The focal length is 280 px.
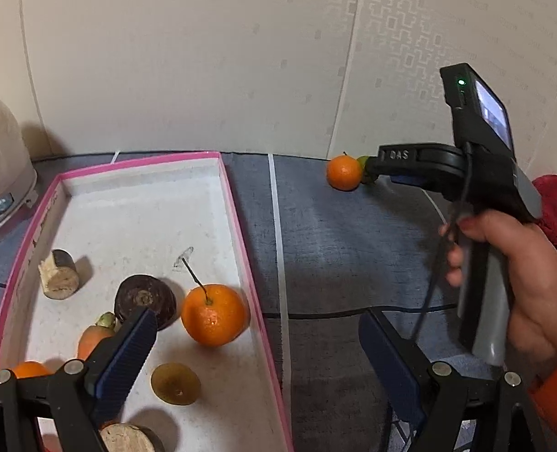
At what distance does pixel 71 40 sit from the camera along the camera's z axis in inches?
7.80

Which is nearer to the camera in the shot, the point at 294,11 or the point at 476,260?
the point at 476,260

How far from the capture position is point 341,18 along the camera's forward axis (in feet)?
0.729

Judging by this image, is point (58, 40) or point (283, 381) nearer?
point (283, 381)

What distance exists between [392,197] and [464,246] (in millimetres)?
150

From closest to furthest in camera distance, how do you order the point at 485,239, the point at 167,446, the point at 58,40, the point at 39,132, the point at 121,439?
the point at 121,439, the point at 167,446, the point at 485,239, the point at 58,40, the point at 39,132

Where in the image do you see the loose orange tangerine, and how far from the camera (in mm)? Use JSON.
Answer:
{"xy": [344, 173], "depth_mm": 282}

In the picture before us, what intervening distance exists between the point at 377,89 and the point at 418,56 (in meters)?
0.068

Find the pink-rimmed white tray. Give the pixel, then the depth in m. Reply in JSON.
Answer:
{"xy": [242, 262], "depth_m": 0.187}

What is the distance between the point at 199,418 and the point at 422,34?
396 millimetres

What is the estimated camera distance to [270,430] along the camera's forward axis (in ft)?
0.426

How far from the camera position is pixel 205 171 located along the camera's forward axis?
0.278 m

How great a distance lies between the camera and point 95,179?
0.816ft

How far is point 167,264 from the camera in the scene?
0.206m

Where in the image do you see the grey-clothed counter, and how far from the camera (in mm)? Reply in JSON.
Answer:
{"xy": [351, 255], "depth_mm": 237}

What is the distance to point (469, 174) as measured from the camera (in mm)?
133

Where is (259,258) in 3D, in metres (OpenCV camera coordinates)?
(-0.015, 0.026, 0.222)

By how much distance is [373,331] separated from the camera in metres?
0.097

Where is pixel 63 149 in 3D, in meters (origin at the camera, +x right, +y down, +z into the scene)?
(-0.296, -0.110, 0.295)

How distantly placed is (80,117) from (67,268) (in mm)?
225
